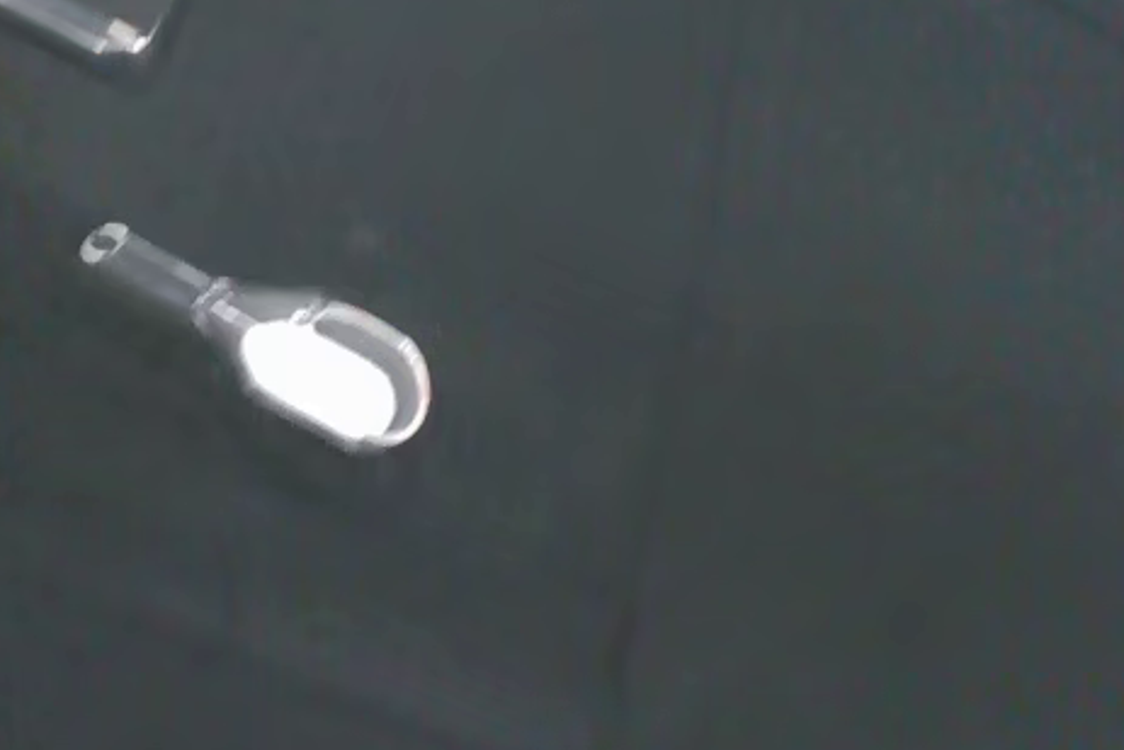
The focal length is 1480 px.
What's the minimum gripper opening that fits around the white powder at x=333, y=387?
2.3 cm
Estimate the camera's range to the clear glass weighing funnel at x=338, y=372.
42.9 cm
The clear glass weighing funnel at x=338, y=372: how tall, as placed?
2.2 cm
